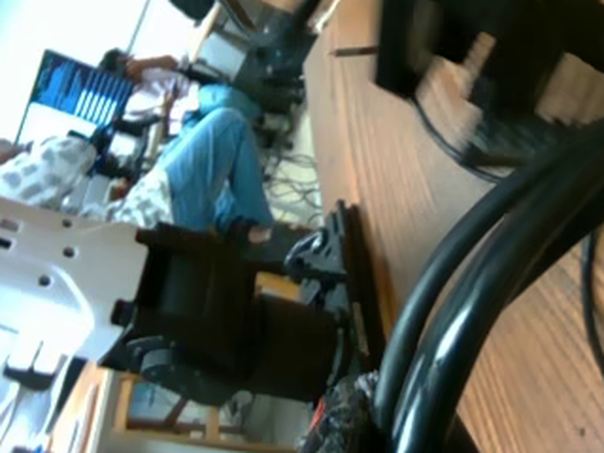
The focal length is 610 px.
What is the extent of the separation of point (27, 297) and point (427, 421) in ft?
1.00

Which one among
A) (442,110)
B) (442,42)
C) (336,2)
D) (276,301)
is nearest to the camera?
(442,42)

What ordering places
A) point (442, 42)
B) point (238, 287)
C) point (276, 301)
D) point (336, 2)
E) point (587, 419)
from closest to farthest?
1. point (442, 42)
2. point (587, 419)
3. point (238, 287)
4. point (276, 301)
5. point (336, 2)

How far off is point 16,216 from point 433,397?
31.1 cm

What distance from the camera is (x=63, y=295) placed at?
1.110ft

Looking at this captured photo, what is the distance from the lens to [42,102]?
3051 millimetres

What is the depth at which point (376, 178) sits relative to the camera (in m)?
0.52

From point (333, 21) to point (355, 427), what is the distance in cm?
79.0

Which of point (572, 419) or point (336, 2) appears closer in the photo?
point (572, 419)

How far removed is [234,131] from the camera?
2096mm

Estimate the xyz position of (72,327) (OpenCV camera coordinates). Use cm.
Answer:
(-11.6, 5.1, 34.5)

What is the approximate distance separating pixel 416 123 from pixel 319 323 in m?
0.18

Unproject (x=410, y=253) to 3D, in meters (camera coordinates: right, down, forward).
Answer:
(0.077, 0.019, 0.425)

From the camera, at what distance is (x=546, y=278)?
29.2 centimetres

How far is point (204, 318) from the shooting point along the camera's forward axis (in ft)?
1.16

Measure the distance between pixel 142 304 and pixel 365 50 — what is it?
0.41 meters

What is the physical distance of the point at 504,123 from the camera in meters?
0.16

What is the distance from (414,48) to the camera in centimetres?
14.2

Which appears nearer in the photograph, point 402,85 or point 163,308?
point 402,85

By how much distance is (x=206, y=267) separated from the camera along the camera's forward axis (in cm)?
36.5

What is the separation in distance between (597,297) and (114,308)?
24.4 cm

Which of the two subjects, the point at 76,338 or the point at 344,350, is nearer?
the point at 76,338

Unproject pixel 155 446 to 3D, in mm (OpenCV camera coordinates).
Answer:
(-434, 669, 2018)
